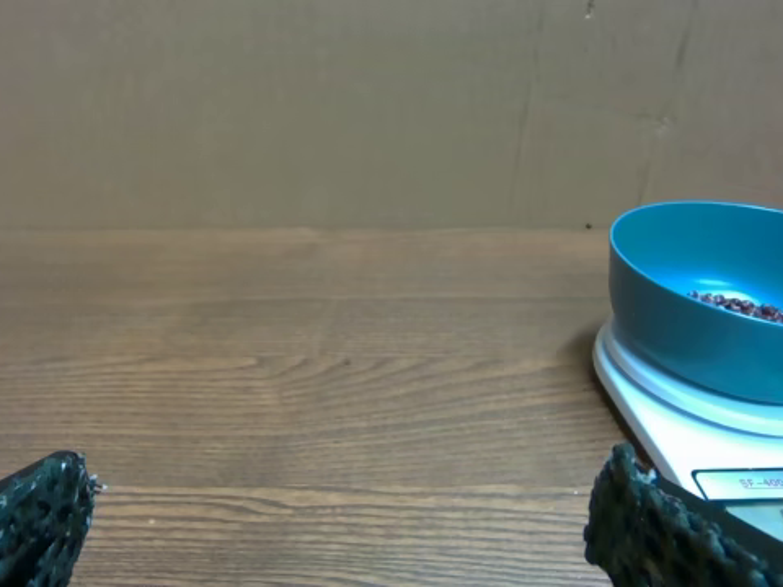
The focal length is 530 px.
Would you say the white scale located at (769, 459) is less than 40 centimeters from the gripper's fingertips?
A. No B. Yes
B.
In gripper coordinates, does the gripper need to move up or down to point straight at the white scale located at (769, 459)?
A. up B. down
B.
